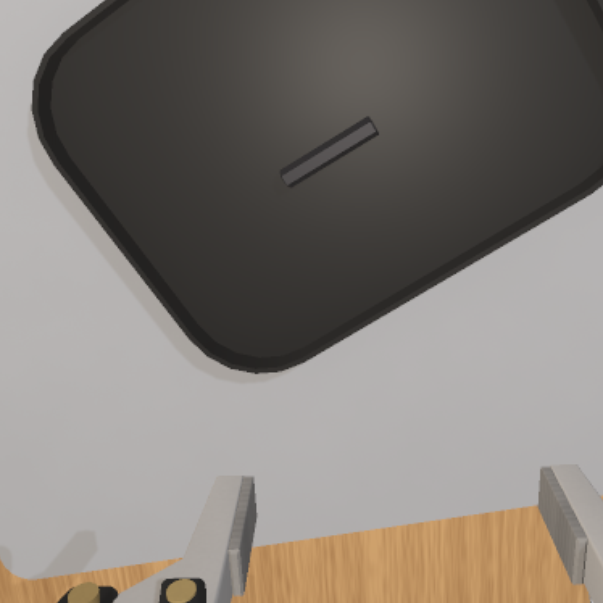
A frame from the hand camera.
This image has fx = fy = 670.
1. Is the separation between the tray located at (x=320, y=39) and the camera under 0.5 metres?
yes
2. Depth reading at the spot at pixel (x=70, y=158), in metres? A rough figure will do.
0.27
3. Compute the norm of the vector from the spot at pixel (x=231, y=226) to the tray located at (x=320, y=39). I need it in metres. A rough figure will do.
0.08
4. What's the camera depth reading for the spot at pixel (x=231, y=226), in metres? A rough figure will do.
0.27
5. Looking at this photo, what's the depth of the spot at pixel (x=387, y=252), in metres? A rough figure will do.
0.27
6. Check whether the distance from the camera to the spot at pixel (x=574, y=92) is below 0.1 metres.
no
